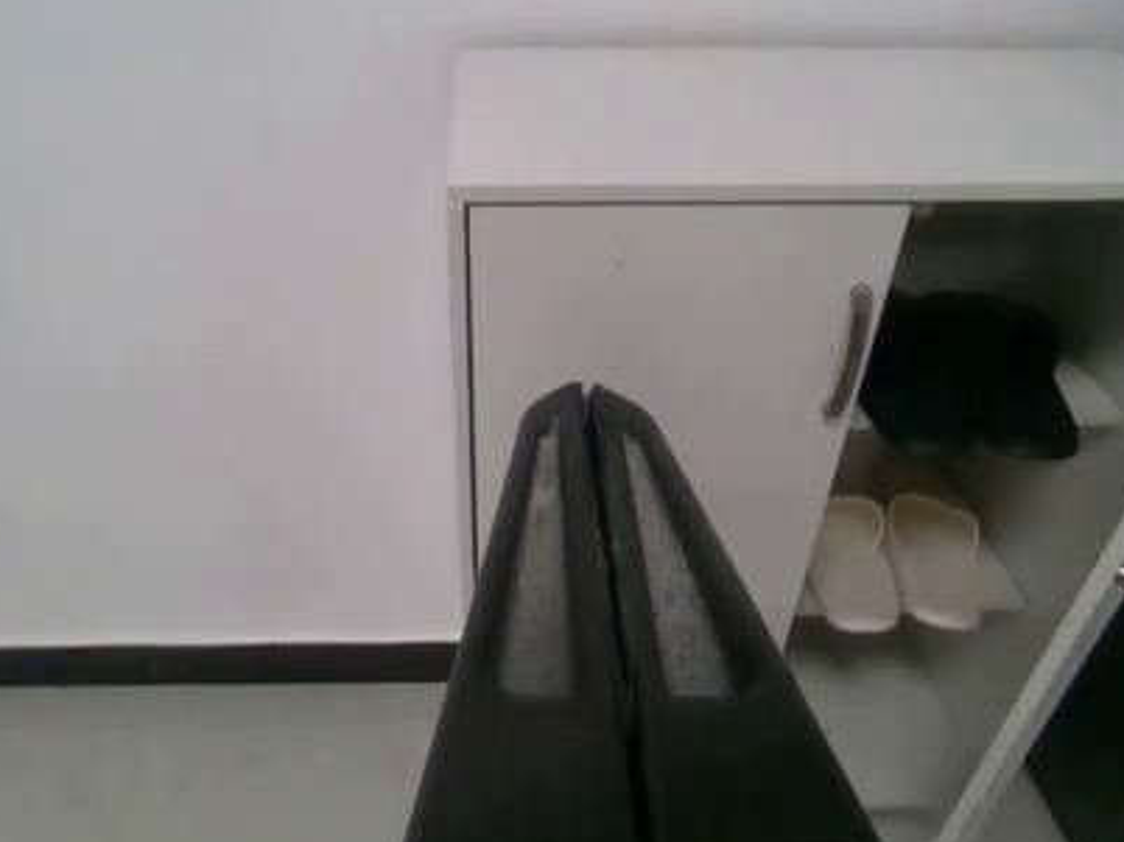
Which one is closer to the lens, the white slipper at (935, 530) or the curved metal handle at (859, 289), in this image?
The curved metal handle

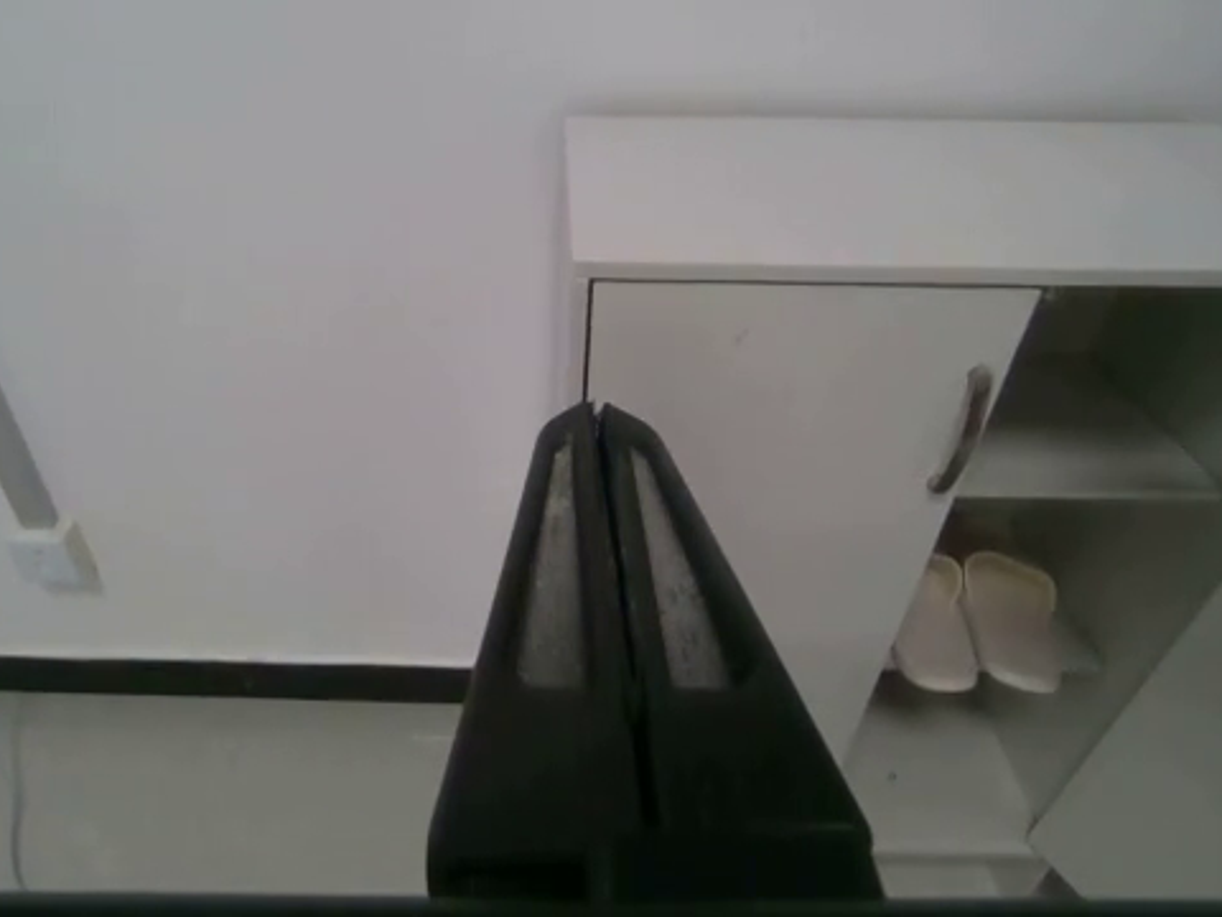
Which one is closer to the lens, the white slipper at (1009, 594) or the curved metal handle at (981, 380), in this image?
The curved metal handle

